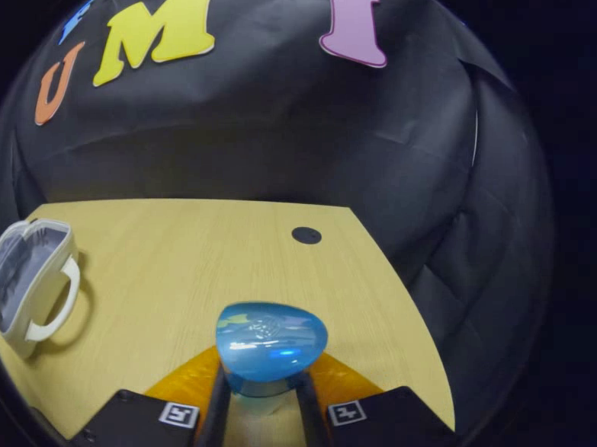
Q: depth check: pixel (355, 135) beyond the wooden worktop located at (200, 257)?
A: Yes
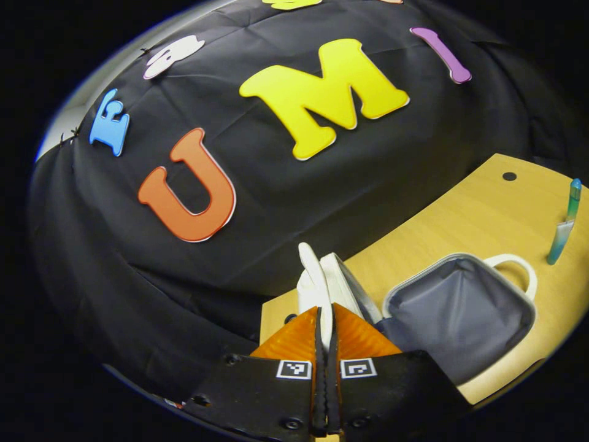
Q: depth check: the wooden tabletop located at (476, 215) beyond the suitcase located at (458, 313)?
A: Yes
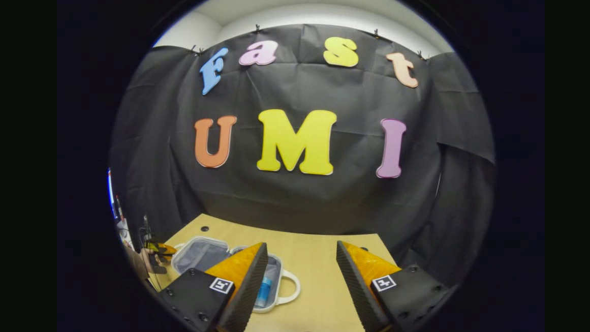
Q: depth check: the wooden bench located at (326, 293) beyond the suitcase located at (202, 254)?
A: No
